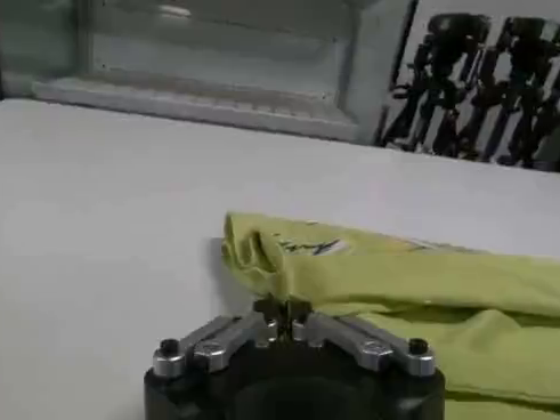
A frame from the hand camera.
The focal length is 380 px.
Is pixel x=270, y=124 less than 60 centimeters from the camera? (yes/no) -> no
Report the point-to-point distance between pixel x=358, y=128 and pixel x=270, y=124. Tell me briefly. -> Roughly 24.1 centimeters in a straight line.
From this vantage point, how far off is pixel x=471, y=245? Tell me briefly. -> 36.2 centimeters from the camera.
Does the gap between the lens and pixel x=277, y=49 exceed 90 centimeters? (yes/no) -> yes
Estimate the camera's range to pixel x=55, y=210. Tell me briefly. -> I'd say 29.3 centimeters.
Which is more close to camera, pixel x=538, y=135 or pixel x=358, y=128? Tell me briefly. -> That's pixel x=358, y=128.
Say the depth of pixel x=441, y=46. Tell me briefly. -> 113.6 centimeters.
